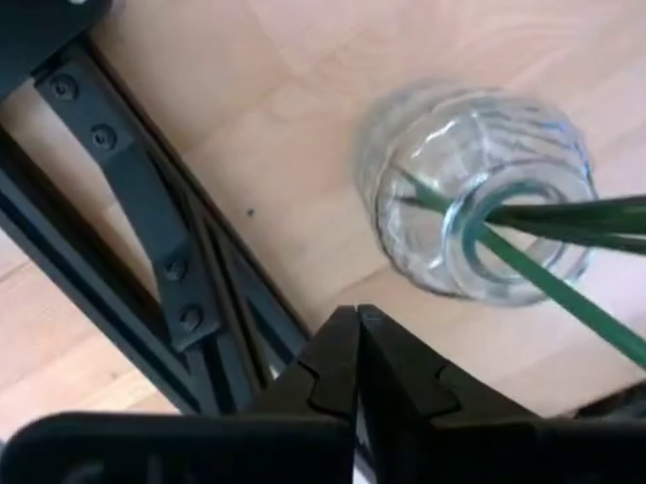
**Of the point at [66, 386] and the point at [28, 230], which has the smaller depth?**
the point at [28, 230]

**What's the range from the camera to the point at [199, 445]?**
35 millimetres

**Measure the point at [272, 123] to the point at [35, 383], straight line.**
186 millimetres

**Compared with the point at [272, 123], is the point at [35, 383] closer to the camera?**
nope

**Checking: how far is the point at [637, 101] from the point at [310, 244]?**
159 millimetres

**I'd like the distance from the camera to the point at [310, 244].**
214 millimetres

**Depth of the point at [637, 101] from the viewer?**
198 millimetres

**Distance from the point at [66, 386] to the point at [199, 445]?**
237 millimetres

